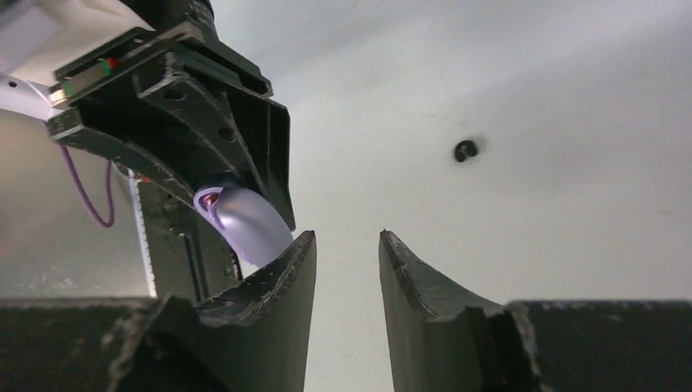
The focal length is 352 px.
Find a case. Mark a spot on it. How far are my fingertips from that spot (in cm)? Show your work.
Where the fingertips would meet: pixel (347, 237), depth ≈ 14.9 cm
Case: pixel (244, 220), depth ≈ 18.6 cm
Ahead = object depth - fingertip depth = 18.6 - 14.9 = 3.7 cm
Right of the fingertips ≈ -5.5 cm
Down from the fingertips ≈ -0.5 cm
Total distance = sqrt(ahead^2 + right^2 + down^2) = sqrt(3.7^2 + (-5.5)^2 + (-0.5)^2) = 6.6 cm
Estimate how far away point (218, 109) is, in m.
0.16
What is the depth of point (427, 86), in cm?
40.9
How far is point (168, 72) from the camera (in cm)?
13.7
